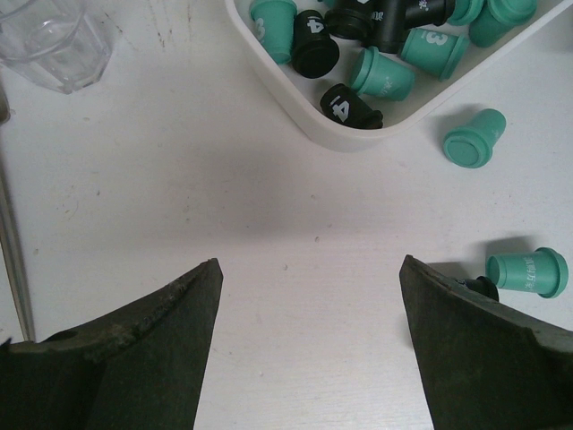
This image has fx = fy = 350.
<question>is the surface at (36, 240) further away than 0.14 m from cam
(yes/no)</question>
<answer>yes</answer>
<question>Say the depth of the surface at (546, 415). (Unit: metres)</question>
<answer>approx. 0.065 m</answer>
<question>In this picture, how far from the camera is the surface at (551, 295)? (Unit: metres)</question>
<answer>approx. 0.244 m</answer>
